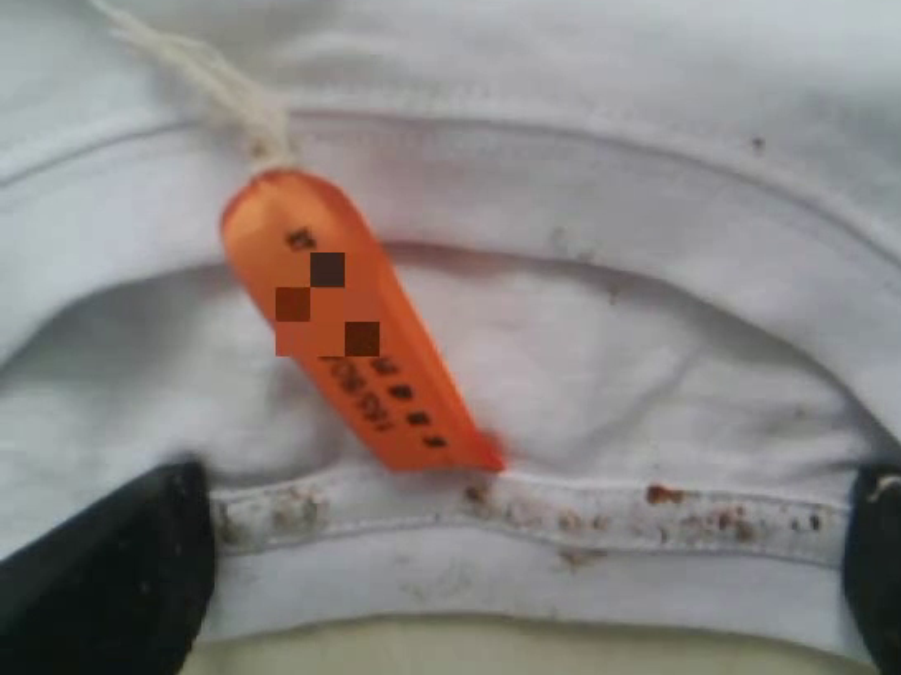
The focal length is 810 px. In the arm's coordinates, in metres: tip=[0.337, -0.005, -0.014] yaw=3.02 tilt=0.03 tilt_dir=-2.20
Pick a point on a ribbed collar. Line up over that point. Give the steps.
Ribbed collar: at (561, 527)
Where the gripper would land: (535, 503)
Error right in the picture ≈ 0.005 m
Error up in the picture ≈ -0.004 m
Picture right, in the arm's axes = (cos(yaw), sin(yaw)) = (cos(3.02), sin(3.02)) = (-0.993, 0.121)
Picture up, in the arm's axes = (-sin(yaw), cos(yaw)) = (-0.121, -0.993)
Move = error right * picture right + error up * picture up = 0.005 * (-0.993, 0.121) + (-0.004) * (-0.121, -0.993) = (-0.004, 0.005) m
Goal = tip + move = (0.337, -0.005) + (-0.004, 0.005) = (0.333, 0.000) m
Distance to move = sqrt((-0.004)^2 + 0.005^2) = 0.006 m
Lined up before the move (within 0.02 m)? 0.006 < 0.02, so yes
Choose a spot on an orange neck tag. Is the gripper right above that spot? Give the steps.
Orange neck tag: at (355, 329)
Where the gripper would land: (535, 503)
Error right in the picture ≈ -0.023 m
Error up in the picture ≈ 0.032 m
Picture right, in the arm's axes = (cos(yaw), sin(yaw)) = (cos(3.02), sin(3.02)) = (-0.993, 0.121)
Picture up, in the arm's axes = (-sin(yaw), cos(yaw)) = (-0.121, -0.993)
Move = error right * picture right + error up * picture up = -0.023 * (-0.993, 0.121) + 0.032 * (-0.121, -0.993) = (0.019, -0.035) m
Goal = tip + move = (0.337, -0.005) + (0.019, -0.035) = (0.356, -0.040) m
Distance to move = sqrt(0.019^2 + (-0.035)^2) = 0.040 m
Lined up (within 0.02 m)? 0.040 >= 0.02, so no
